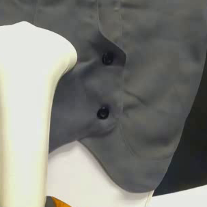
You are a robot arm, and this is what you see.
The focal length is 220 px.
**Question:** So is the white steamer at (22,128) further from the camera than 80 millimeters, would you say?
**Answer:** Yes

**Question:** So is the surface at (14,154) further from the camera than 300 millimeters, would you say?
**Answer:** No

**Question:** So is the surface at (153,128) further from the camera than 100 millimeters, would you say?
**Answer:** Yes

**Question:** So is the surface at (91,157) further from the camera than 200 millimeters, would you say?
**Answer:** Yes

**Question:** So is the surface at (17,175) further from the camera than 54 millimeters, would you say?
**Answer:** Yes

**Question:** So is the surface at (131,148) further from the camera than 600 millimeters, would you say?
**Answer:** No

